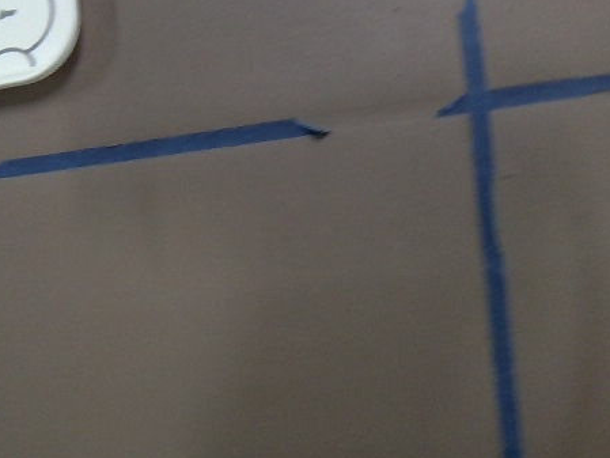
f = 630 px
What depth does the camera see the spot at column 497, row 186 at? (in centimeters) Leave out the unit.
30.9
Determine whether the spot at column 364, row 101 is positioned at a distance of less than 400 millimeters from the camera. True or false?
true
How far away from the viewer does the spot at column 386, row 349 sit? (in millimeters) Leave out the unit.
314
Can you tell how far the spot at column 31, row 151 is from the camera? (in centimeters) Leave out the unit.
33.8
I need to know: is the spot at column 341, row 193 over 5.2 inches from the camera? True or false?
true
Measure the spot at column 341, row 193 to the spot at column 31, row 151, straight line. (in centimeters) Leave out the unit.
17.2
